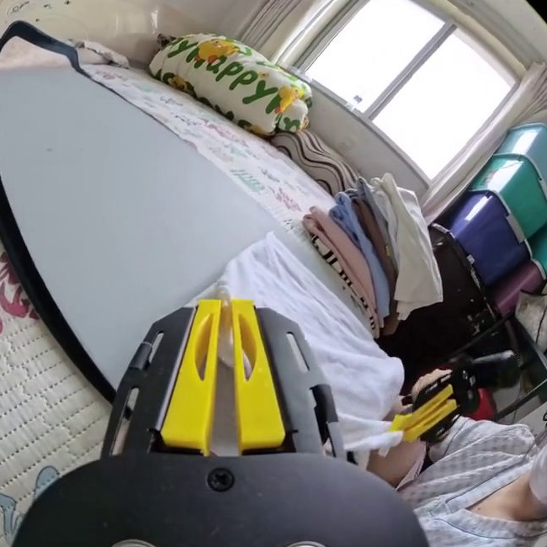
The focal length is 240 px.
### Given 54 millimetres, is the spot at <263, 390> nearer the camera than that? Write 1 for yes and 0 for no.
0

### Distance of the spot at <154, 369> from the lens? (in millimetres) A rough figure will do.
Approximately 71 millimetres

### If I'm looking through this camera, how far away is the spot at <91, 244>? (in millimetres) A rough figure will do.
Approximately 176 millimetres

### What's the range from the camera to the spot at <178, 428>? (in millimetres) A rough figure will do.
Approximately 55 millimetres

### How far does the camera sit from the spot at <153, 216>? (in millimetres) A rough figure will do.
Approximately 256 millimetres

